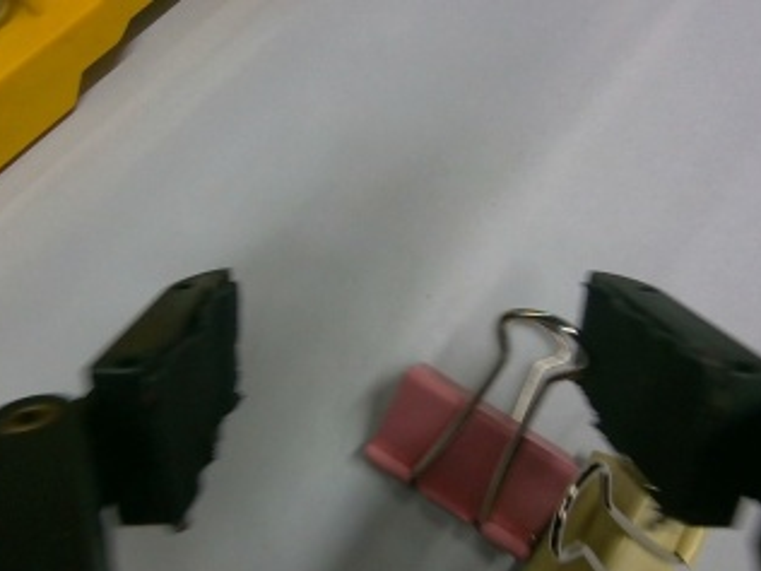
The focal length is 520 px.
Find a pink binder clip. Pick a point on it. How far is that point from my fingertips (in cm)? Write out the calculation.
Where the fingertips would meet: pixel (403, 324), depth ≈ 11.4 cm
Pink binder clip: pixel (458, 449), depth ≈ 11.7 cm
Forward = object depth − fingertip depth = 11.7 − 11.4 = 0.3 cm
Right of the fingertips ≈ 1.3 cm
Down from the fingertips ≈ 2.8 cm
Straight-line distance = √(forward² + right² + down²) = √(0.3² + 1.3² + 2.8²) = 3.1 cm
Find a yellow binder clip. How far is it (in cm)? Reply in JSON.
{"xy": [612, 538], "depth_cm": 10.9}
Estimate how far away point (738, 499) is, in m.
0.07
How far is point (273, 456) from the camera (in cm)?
13.1
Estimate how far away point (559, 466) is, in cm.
11.4
